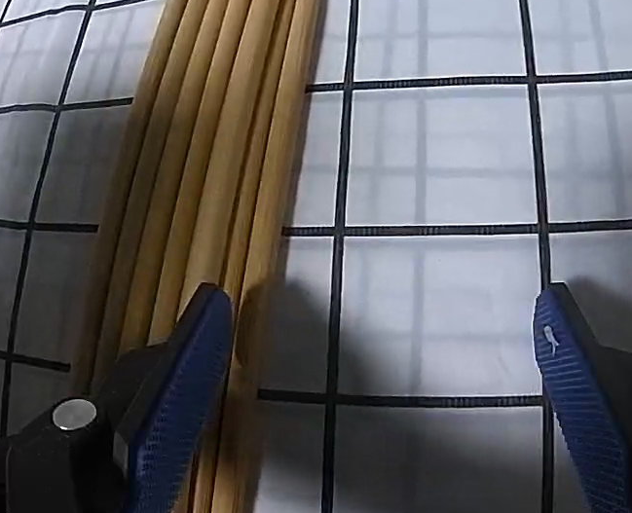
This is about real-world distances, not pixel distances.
Input: Say how far the spot at (x=443, y=115) is from the spot at (x=12, y=137).
Output: About 14 cm.
Input: please estimate depth for the spot at (x=81, y=403)
Output: 9 cm or so.
Input: How far away from the viewer does the spot at (x=12, y=137) sit?
Output: About 17 cm from the camera.
Input: Which has the larger distance to the camera, the spot at (x=437, y=138) or the spot at (x=589, y=447)?
Output: The spot at (x=437, y=138) is more distant.
Input: Which one is more in the foreground, the spot at (x=242, y=204) or the spot at (x=615, y=251)?
Output: The spot at (x=615, y=251) is the nearer one.
Input: what is distance of the spot at (x=443, y=115) to the camera
Output: Looks like 14 cm.
